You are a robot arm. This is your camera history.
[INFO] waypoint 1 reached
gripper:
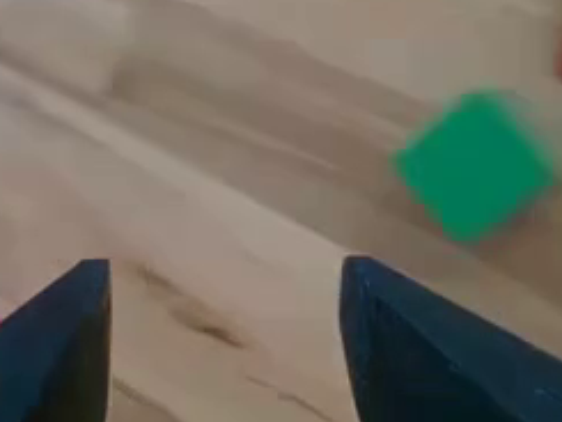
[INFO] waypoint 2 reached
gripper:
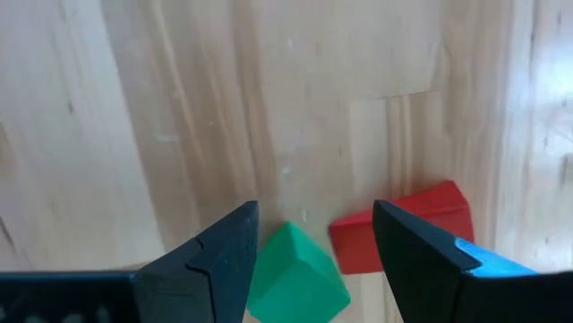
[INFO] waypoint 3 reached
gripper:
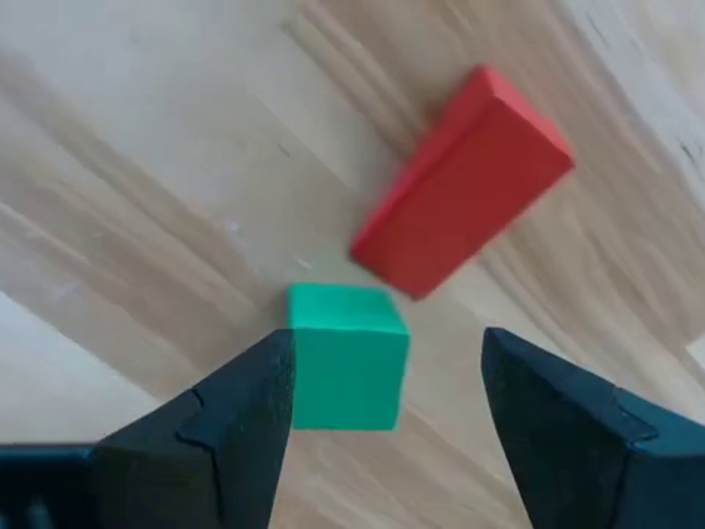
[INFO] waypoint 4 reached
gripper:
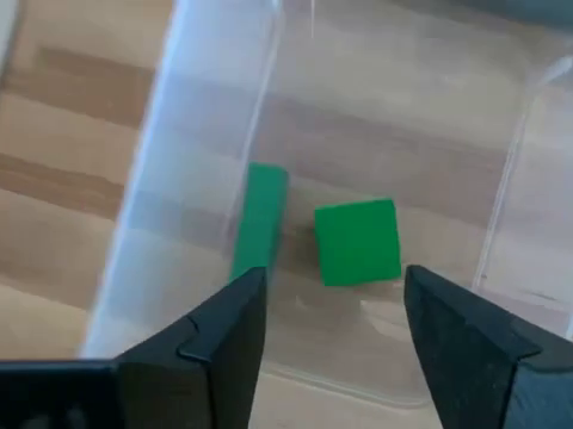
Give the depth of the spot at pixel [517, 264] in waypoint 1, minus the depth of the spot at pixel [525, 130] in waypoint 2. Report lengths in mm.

88

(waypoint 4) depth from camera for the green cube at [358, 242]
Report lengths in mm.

145

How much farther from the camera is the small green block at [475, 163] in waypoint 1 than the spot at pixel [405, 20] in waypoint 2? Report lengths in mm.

81

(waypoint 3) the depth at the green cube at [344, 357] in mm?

120

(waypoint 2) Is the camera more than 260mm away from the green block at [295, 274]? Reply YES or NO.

NO.

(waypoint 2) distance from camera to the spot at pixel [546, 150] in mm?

153

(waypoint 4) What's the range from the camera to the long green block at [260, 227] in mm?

156

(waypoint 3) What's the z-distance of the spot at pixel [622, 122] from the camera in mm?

146

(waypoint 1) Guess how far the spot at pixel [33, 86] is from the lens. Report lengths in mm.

295

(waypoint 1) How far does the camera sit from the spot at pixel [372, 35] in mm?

241

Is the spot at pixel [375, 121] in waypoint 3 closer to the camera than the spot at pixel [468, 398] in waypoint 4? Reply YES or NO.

NO.

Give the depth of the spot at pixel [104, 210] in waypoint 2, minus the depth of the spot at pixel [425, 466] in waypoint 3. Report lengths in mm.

-54

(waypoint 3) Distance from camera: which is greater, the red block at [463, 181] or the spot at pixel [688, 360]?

spot at pixel [688, 360]

